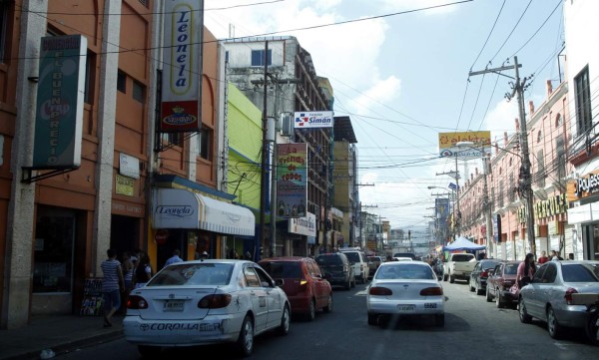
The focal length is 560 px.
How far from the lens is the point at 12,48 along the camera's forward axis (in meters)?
12.2

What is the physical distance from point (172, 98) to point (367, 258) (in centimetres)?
2335

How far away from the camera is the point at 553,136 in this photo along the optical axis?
2973cm

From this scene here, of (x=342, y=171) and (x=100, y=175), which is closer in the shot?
(x=100, y=175)

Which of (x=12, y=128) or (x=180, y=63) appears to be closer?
(x=12, y=128)

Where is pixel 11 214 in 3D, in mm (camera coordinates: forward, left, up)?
(11875, 6077, -737)

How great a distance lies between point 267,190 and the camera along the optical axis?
32875 mm

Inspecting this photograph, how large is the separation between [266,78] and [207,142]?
4.47 m

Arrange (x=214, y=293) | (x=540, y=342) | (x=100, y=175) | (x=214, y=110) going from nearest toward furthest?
(x=214, y=293) → (x=540, y=342) → (x=100, y=175) → (x=214, y=110)

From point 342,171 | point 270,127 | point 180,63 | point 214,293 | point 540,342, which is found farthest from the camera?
point 342,171

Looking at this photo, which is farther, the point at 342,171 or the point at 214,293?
the point at 342,171

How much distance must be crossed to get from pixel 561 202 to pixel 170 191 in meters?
19.8

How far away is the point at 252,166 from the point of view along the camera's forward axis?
3005cm

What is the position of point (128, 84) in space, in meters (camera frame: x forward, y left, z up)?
(17.33, 5.27, 2.95)

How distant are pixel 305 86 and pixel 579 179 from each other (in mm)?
31498

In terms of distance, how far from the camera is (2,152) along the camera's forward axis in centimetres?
1183

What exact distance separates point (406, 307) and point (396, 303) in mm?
224

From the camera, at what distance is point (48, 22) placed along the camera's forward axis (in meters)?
13.4

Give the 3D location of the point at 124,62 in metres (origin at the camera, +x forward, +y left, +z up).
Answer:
(16.91, 5.26, 3.54)

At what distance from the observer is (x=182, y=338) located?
8023mm

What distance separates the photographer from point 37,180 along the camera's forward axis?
12.5 m

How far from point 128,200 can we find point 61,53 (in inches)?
221

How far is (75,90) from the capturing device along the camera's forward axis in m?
12.2
